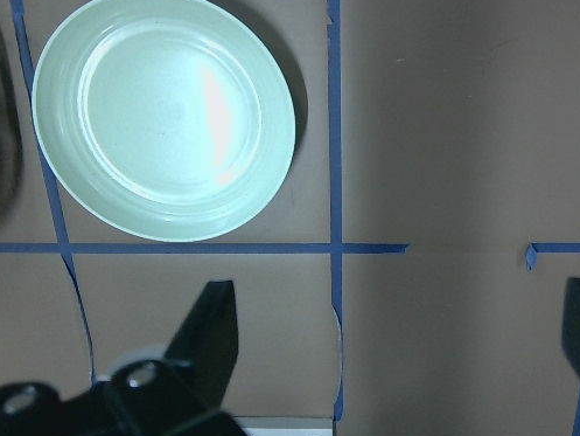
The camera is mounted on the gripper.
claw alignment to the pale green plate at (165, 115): 17.0 cm left and 1.7 cm up.
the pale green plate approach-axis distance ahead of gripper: 27.5 cm.
